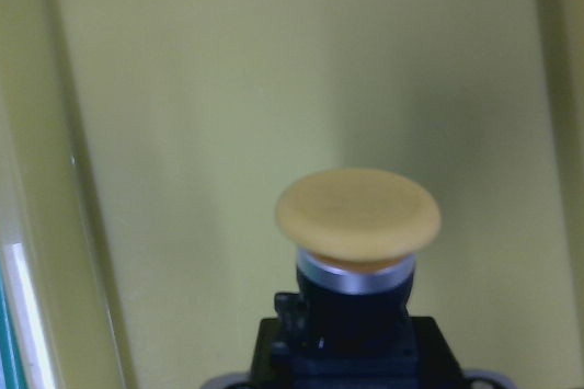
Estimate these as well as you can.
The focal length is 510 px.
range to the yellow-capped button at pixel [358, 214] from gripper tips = 5.2 cm
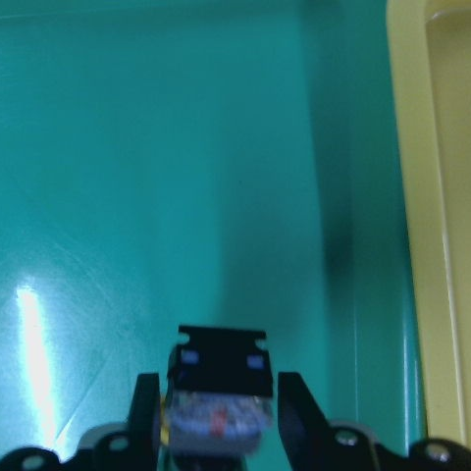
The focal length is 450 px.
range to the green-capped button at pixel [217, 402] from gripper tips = 2.8 cm
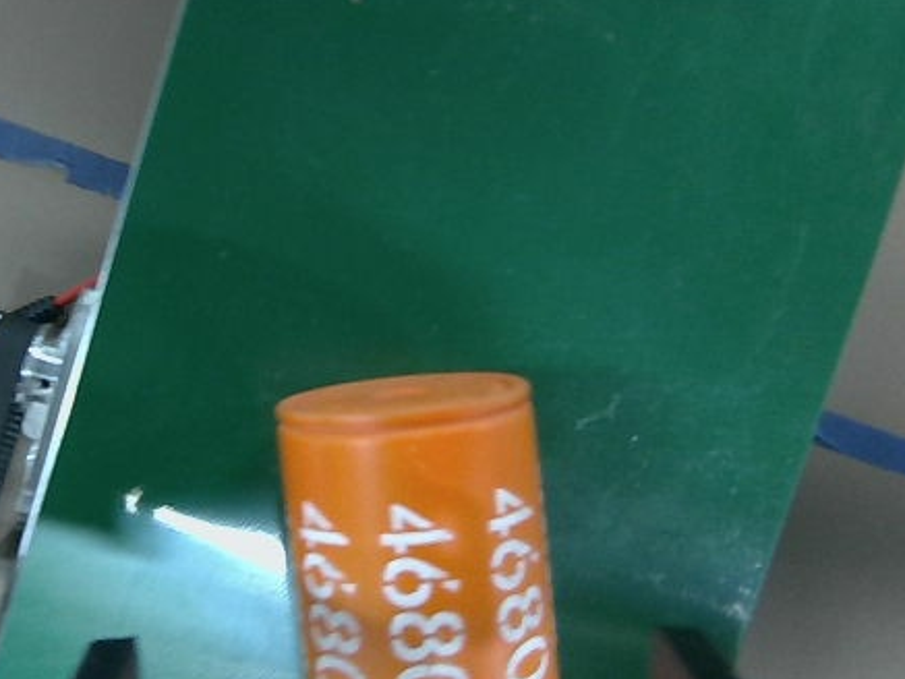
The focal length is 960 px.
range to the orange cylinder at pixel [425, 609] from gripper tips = 1.6 cm
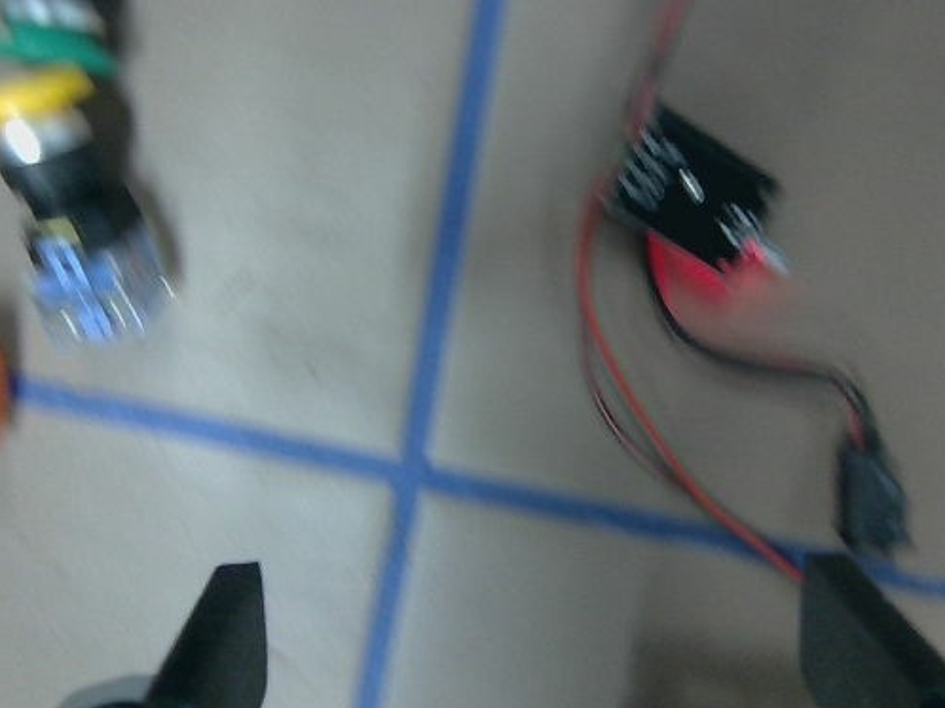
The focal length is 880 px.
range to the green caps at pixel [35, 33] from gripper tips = 23.3 cm
